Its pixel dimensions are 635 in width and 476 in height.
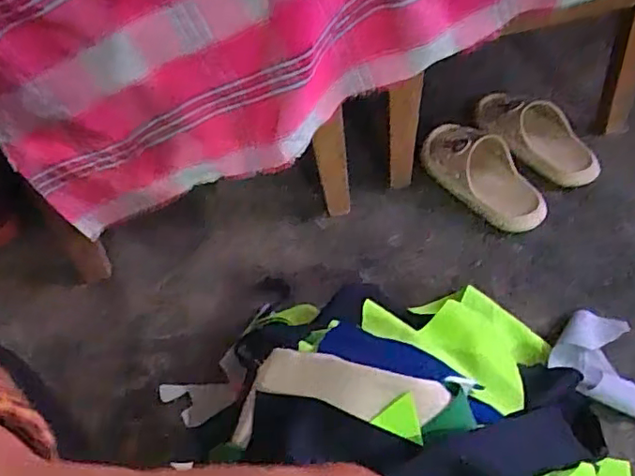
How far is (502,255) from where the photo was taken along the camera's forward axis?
80.2 centimetres

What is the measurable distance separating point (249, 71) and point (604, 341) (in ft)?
1.655

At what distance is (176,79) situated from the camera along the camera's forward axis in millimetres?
641

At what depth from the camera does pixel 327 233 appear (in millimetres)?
842

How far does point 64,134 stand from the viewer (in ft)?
2.098

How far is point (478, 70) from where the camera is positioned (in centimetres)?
102.3

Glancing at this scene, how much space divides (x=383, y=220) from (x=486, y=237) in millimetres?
143

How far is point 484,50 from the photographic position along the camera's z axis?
991mm

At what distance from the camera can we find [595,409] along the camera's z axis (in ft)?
2.031

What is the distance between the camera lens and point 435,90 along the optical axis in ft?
3.448

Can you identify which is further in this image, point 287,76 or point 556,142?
point 556,142

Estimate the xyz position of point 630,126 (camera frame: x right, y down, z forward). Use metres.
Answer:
(0.469, -0.168, 0.893)

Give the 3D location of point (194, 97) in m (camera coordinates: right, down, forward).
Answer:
(-0.134, -0.153, 0.653)

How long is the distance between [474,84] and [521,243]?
364 mm

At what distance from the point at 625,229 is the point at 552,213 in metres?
0.094

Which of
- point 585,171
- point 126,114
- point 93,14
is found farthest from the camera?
point 585,171

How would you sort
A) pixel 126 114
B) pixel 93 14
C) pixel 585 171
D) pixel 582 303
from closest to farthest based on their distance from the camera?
pixel 93 14, pixel 126 114, pixel 582 303, pixel 585 171

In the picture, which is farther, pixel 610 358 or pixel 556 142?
pixel 556 142

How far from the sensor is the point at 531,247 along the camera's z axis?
0.802 m

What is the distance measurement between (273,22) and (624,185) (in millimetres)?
549

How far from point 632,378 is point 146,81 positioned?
0.612 metres

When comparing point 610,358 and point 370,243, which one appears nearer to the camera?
point 610,358

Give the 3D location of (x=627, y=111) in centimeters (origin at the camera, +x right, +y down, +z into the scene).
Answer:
(46.0, -18.7, 88.4)
